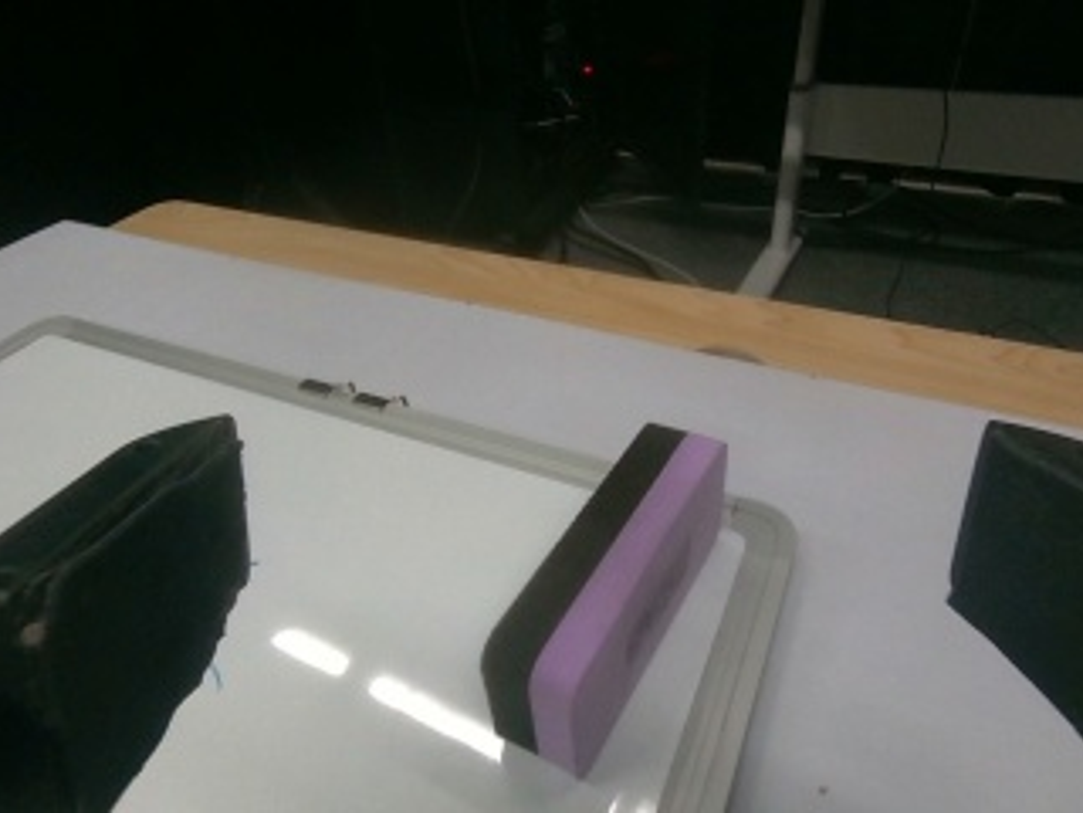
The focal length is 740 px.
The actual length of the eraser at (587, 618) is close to 110 millimeters.
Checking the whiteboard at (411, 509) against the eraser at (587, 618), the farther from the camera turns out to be the whiteboard.
